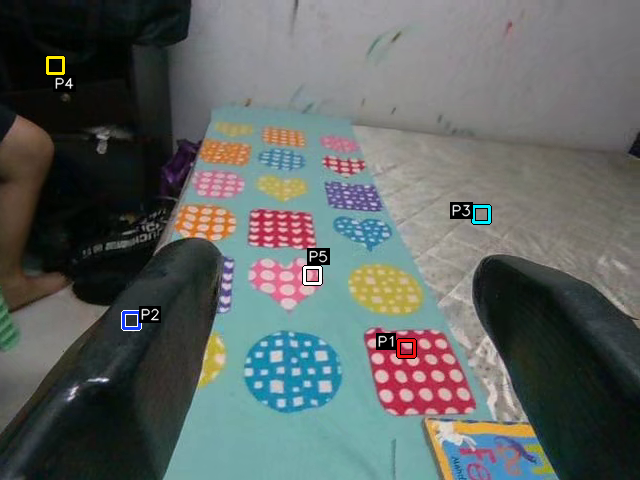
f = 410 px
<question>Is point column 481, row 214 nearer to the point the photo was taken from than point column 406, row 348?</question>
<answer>no</answer>
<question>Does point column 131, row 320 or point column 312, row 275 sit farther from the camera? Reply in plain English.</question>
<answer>Comparing point column 312, row 275 and point column 131, row 320, the more distant object is point column 312, row 275.</answer>
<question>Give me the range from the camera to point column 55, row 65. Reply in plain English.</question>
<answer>The depth of point column 55, row 65 is 93.5 centimeters.</answer>
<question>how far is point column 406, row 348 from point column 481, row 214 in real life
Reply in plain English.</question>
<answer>The estimated distance from point column 406, row 348 to point column 481, row 214 is 54.4 centimeters.</answer>
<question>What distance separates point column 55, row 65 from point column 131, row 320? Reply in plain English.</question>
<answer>A string stretched from point column 55, row 65 to point column 131, row 320 would measure 113.6 centimeters.</answer>
